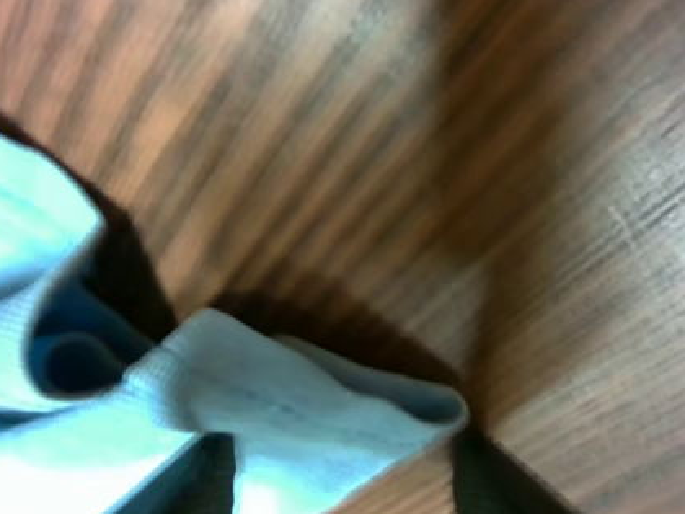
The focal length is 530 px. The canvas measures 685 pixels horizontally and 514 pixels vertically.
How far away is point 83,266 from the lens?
0.278ft

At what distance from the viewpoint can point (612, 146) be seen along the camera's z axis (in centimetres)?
6.2

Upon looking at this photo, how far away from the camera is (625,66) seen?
57 mm

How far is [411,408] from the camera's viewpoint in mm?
87

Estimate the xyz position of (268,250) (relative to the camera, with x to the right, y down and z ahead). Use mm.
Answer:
(-11, -1, 80)

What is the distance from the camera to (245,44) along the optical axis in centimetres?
6.3

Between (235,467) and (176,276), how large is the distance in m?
0.04

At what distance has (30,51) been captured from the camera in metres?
0.07

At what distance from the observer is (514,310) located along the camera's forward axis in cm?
7.7

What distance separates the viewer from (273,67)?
0.06m

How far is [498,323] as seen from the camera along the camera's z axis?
79 millimetres

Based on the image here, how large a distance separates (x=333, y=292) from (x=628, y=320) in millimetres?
43

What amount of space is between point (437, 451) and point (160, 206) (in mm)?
65

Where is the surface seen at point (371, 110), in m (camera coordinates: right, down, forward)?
(0.004, -0.018, 0.065)

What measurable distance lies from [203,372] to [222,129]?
3.7cm

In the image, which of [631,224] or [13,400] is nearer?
[631,224]

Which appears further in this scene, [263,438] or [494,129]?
[263,438]

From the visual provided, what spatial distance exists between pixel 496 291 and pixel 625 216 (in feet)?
0.06

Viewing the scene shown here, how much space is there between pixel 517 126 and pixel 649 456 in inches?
2.51

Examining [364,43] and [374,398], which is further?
[374,398]

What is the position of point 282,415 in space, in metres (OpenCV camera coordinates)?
(-0.010, 0.025, 0.085)
